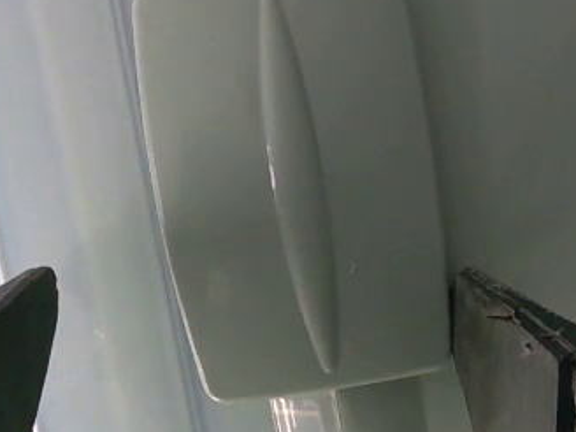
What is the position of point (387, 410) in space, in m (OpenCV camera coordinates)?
(0.021, 0.042, 0.151)

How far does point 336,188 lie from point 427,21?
4.0cm

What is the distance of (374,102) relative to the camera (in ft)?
0.443

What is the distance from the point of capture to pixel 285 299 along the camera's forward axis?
0.141m

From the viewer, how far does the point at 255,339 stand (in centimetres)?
14.4

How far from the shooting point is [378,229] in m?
0.140

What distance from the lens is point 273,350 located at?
144 millimetres

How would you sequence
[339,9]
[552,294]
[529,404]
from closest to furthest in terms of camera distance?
[529,404] < [339,9] < [552,294]

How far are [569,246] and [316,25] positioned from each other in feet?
0.244

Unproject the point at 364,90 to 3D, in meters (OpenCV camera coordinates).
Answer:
(0.015, -0.024, 0.134)

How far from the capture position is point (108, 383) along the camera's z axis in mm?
176

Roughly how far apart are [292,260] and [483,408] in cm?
4.5

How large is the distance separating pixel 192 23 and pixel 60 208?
0.059 metres

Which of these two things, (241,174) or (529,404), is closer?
(529,404)

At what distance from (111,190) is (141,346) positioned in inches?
1.60

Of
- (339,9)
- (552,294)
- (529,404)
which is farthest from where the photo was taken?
(552,294)

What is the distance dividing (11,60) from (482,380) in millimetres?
122

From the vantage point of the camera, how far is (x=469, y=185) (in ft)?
0.488

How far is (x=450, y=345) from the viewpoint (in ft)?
0.479

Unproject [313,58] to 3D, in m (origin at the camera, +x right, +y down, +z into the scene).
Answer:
(0.005, -0.030, 0.133)

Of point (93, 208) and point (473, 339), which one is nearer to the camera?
point (473, 339)

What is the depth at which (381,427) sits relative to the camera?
151mm
